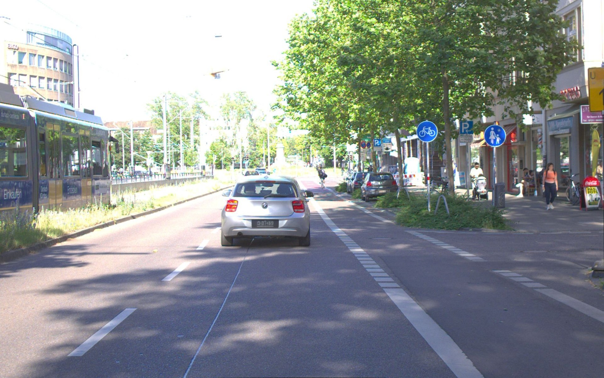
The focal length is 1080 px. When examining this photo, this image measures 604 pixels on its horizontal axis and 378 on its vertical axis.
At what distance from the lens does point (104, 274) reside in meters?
15.7

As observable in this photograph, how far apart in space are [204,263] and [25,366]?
9.64 meters

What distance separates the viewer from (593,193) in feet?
114

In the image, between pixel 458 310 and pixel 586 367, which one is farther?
pixel 458 310

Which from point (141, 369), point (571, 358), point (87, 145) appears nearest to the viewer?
point (141, 369)

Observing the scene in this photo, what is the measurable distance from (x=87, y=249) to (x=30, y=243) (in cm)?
194

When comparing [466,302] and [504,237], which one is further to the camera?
[504,237]

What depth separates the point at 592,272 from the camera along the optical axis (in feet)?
53.8

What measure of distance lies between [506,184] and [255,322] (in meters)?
47.7

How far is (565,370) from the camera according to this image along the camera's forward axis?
8.28 metres

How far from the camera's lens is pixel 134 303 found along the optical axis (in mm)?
12277

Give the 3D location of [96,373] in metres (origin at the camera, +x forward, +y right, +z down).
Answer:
(7.91, -1.49, 1.37)

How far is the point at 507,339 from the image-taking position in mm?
9757

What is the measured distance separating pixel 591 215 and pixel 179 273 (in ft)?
71.1

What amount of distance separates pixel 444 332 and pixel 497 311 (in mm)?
1858

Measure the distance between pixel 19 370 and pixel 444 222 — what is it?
2246 cm

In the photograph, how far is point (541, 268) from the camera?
55.4 feet

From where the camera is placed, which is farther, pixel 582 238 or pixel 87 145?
pixel 87 145

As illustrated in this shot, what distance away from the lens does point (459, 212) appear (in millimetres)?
30279

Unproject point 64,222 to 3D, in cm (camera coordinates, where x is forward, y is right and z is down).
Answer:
(2457, -537, 84)

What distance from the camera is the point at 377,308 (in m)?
11.8

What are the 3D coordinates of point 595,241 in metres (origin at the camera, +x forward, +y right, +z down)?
(23.15, 6.35, 1.21)

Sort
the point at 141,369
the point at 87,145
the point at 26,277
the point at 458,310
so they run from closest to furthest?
1. the point at 141,369
2. the point at 458,310
3. the point at 26,277
4. the point at 87,145
